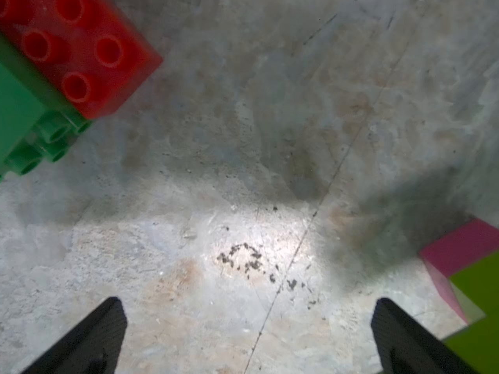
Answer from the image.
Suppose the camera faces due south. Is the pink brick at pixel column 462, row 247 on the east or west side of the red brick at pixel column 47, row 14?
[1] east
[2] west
2

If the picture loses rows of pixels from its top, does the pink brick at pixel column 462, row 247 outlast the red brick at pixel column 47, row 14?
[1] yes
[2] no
1

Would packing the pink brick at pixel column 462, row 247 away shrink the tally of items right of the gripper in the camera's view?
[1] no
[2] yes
2

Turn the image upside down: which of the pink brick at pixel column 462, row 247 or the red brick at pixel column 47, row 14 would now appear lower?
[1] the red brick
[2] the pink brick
1

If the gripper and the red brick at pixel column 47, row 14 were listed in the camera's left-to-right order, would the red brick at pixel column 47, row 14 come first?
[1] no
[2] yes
2

